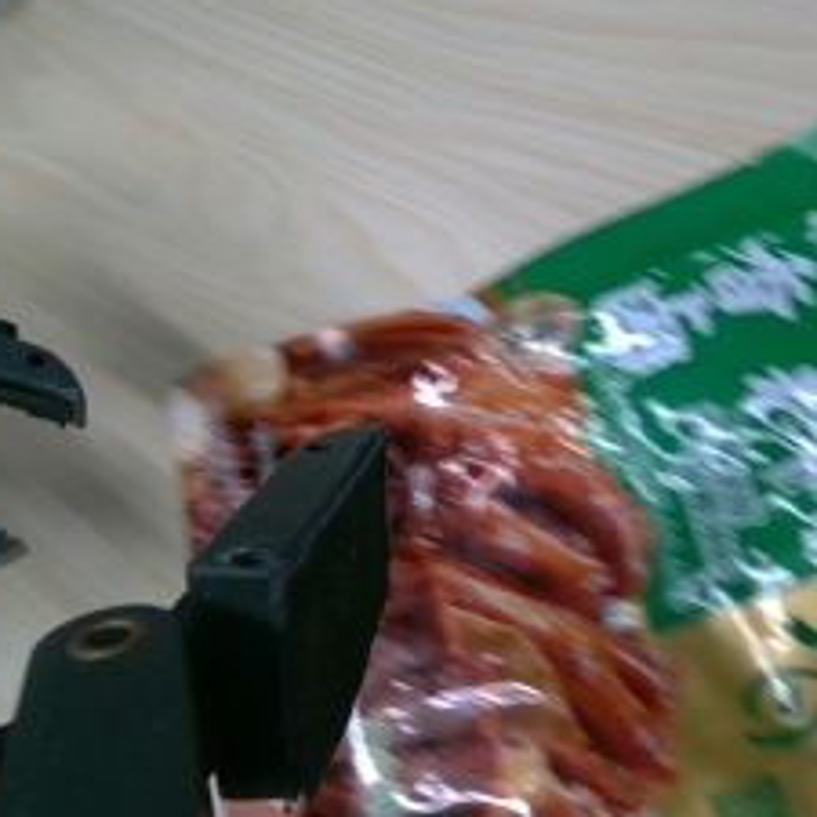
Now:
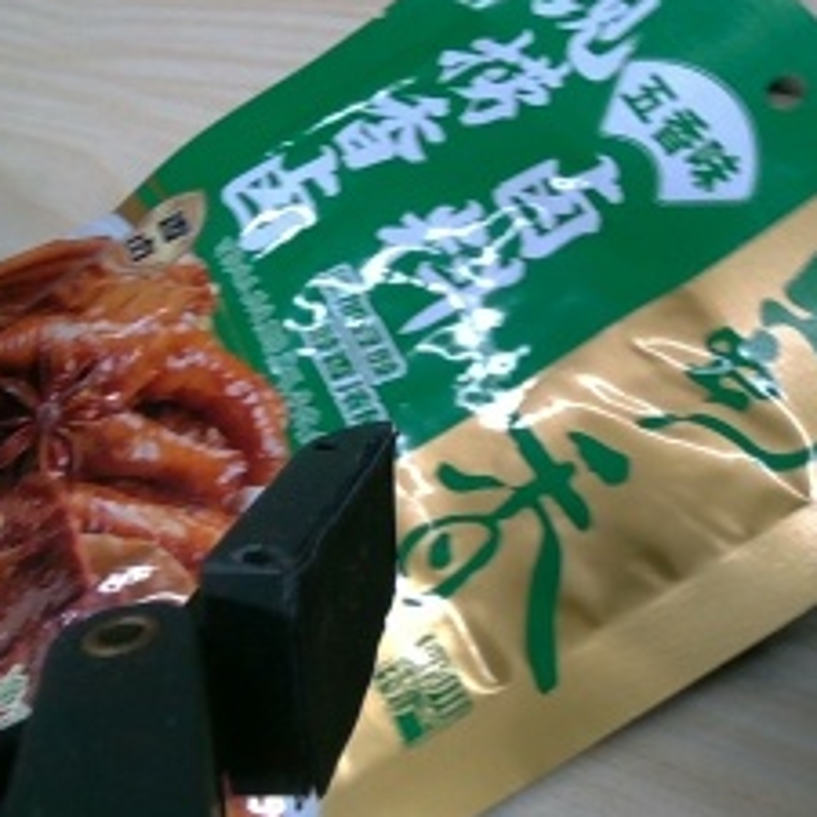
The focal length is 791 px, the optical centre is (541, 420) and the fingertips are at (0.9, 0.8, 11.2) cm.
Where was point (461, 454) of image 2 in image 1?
[815, 612]
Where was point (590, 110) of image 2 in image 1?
out of view
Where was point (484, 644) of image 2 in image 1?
out of view
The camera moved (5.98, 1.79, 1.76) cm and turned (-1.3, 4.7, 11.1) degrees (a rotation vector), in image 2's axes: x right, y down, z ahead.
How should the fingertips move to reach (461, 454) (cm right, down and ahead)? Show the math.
Match in image 1: (815, 612)
Lens distortion: small
Without the rotation = (815, 612) rotated by (1.3, -4.7, -11.1) degrees = (772, 540)
Disparity in x = 772 - 461 = 311 px
Pixels from centre = 772 - 541 = 231 px
Depth = (focal length * move right - pixels from centre * move ahead) / disparity = (791 * 5.98 - 231 * 1.76) / 311 = (4730.18 - 406.56) / 311 = 4323.62 / 311 = 13.9 cm
Right of the camera = (x - centre x) * depth / focal length = (461 - 541) * 13.9 / 791 = -1.4 cm
Down from the camera = (y - centre y) * depth / focal length = (454 - 420) * 13.9 / 791 = 0.6 cm
Offset = (right, down, depth) - fingertips = (-1.4, 0.6, 13.9) - (0.9, 0.8, 11.2) = (-2.3, -0.2, 2.7) cm
Between the fingers? no
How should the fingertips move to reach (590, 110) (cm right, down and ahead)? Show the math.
Match in image 1: out of view, so can't triangulate
Depth by eye: about 15.8 cm
Right of the camera = (x - centre x) * depth / focal length = (590 - 541) * 15.8 / 791 = 1.0 cm
Down from the camera = (y - centre y) * depth / focal length = (110 - 420) * 15.8 / 791 = -6.2 cm
Offset = (right, down, depth) - fingertips = (1.0, -6.2, 15.8) - (0.9, 0.8, 11.2) = (0.1, -7.0, 4.6) cm
Between the fingers? no
